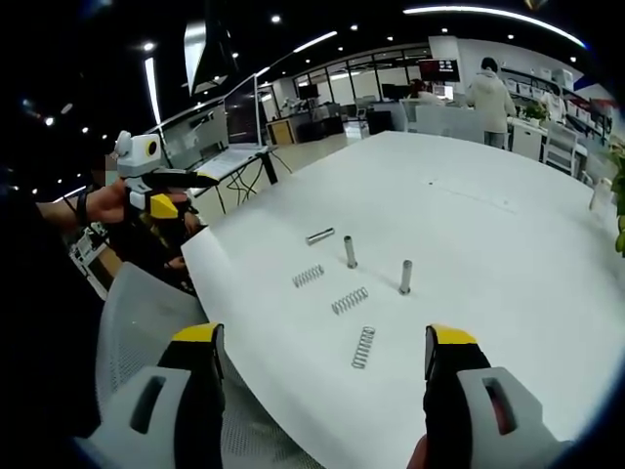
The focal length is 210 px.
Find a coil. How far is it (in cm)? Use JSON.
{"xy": [365, 342], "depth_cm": 22.8}
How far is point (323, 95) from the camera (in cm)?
508.7
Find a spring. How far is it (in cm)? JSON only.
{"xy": [313, 273], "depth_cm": 34.2}
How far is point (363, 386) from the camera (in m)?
0.185
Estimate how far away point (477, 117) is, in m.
0.825
